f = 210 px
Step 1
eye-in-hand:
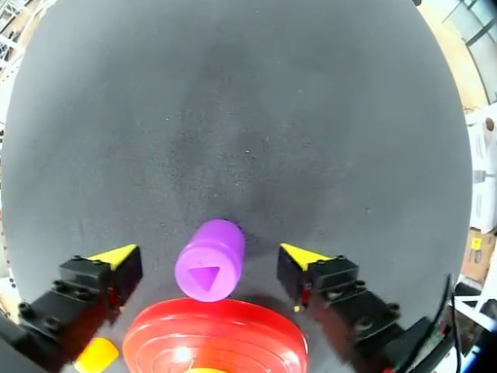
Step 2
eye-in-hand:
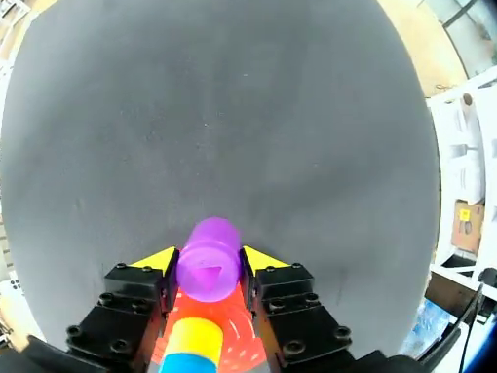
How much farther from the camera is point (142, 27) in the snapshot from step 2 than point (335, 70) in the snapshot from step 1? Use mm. 23
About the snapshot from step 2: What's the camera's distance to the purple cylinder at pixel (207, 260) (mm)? 88
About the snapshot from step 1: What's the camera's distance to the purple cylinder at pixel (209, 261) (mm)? 89
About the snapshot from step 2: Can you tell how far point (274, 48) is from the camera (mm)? 172
